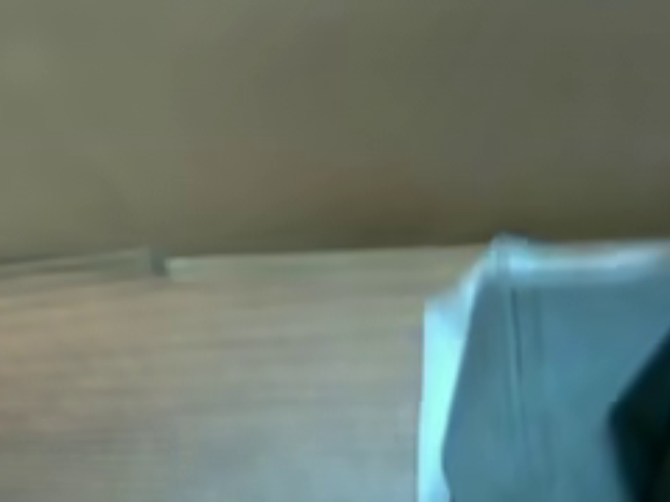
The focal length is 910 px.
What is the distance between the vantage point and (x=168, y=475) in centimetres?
35.4

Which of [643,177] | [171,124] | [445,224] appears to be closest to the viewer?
[171,124]

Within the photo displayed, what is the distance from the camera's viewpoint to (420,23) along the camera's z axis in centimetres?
26.7

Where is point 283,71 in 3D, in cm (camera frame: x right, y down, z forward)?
(-1.7, -5.6, 28.5)

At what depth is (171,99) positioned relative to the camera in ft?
0.966

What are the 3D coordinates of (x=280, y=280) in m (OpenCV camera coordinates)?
(-0.024, 0.013, 0.385)

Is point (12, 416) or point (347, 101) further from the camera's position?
point (12, 416)

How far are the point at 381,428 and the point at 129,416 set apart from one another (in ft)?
0.334

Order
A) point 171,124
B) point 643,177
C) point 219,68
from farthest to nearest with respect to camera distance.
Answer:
point 643,177, point 171,124, point 219,68

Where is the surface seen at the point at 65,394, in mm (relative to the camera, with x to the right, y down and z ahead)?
(-115, 62, 372)

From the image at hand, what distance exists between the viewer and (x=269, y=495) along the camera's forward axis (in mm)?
348

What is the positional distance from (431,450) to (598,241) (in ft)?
0.356

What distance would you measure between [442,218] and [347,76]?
10.4cm

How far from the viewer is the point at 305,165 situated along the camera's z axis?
33.7cm

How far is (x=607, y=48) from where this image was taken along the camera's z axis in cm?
28.1

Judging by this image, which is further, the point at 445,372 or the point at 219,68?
the point at 445,372

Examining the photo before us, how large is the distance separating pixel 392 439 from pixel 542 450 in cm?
10.2

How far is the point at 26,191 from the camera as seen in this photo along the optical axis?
0.349 metres

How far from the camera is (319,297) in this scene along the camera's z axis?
1.247ft

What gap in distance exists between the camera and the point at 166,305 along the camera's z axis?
385mm

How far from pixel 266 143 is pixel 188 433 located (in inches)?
4.85
